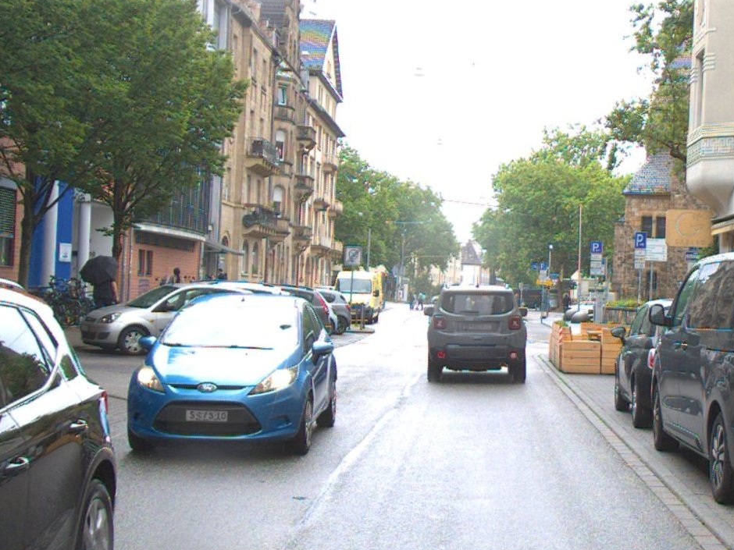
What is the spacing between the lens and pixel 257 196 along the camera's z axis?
3115 inches

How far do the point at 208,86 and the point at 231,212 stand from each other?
36.2 m

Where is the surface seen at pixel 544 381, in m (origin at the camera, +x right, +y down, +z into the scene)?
(3.23, 1.84, 22.79)

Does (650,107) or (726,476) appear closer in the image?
(726,476)

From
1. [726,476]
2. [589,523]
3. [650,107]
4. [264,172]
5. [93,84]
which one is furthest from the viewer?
[264,172]

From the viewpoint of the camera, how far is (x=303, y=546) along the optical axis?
7742 millimetres

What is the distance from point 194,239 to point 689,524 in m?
53.5

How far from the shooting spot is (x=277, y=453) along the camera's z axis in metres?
12.0

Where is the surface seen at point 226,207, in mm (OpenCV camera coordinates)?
(-7686, -3542, 71137)

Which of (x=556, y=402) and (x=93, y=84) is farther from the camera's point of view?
(x=93, y=84)

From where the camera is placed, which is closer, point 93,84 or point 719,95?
point 93,84

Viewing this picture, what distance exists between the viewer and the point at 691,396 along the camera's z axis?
1076cm

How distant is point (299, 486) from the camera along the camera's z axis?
10041 mm

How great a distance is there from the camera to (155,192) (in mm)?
39701

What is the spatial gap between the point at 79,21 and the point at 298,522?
17.6 metres

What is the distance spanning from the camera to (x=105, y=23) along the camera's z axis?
24.8 m

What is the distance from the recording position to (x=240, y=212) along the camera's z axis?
73.3 m

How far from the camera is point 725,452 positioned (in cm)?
900

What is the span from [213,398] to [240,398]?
0.24m

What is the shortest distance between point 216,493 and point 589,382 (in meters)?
13.5

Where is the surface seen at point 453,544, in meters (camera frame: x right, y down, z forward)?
(0.53, 1.59, 7.76)

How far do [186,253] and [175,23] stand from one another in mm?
32634

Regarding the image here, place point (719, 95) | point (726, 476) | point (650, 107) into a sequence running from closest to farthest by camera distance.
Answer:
point (726, 476), point (719, 95), point (650, 107)
